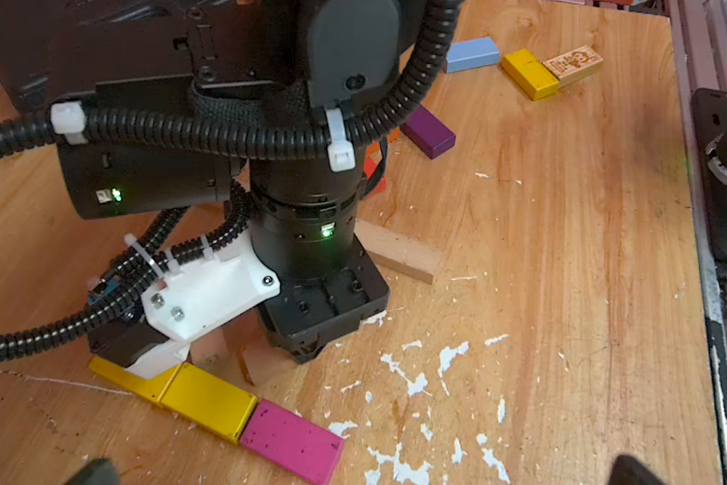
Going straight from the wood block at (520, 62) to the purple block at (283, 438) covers 16 inches.
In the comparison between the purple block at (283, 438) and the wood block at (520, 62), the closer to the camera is the purple block.
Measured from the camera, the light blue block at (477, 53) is 21 inches away.
